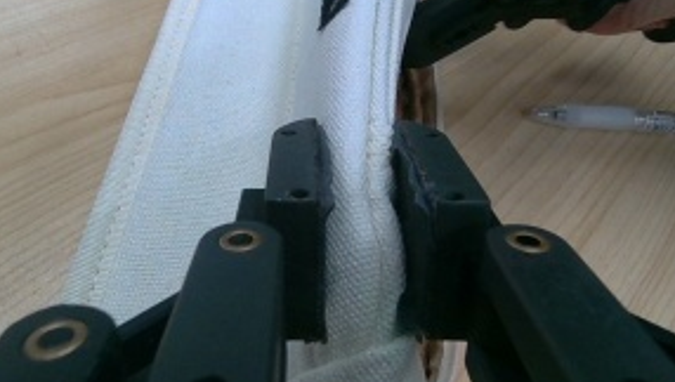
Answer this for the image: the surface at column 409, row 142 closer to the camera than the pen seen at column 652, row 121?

Yes

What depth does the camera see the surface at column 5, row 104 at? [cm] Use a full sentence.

The distance from the camera to the surface at column 5, row 104 is 18.0 centimeters.

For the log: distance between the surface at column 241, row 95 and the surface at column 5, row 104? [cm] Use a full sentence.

Going straight from the surface at column 241, row 95 to the surface at column 5, row 104 covers 8.5 centimeters.

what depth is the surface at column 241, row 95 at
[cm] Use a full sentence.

The distance from the camera to the surface at column 241, row 95 is 19.3 centimeters.

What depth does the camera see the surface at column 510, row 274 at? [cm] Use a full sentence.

The distance between the lens and the surface at column 510, row 274 is 7.0 centimeters.

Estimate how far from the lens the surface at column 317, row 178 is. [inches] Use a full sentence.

The camera is separated from the surface at column 317, row 178 by 3.6 inches.

